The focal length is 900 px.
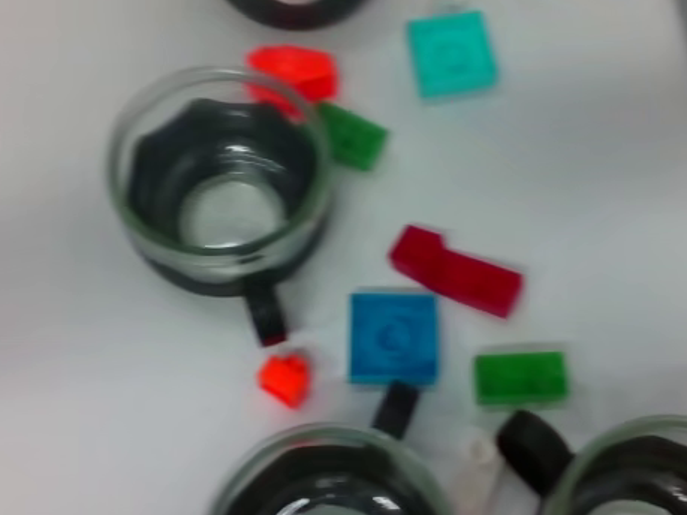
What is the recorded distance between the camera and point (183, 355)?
0.338 metres

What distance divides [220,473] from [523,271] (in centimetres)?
13.7

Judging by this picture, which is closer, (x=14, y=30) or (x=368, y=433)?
(x=368, y=433)

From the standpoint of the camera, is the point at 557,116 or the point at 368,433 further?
the point at 557,116

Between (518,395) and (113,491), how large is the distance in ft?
0.484

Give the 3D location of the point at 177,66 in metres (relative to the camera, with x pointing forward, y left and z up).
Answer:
(0.390, 0.070, 0.081)

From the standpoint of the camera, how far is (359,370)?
32.9 centimetres

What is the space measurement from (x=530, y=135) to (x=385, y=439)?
149 mm

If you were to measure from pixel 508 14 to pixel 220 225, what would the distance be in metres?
0.158

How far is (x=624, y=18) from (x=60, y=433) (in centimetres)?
28.7

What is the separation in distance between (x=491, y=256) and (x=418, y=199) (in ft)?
0.123

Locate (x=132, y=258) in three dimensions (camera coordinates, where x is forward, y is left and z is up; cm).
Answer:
(35.4, 8.2, 0.0)

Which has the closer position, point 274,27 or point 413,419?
point 413,419

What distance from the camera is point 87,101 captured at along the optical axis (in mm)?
383

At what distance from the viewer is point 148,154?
13.40 inches

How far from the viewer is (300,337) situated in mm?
341

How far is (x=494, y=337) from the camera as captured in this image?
1.118 feet

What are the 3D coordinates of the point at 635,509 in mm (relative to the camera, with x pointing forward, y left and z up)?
(315, -102, -88)

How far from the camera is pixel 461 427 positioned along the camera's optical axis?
32.7 centimetres

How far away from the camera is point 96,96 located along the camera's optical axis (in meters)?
0.384

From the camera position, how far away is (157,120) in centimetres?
34.2
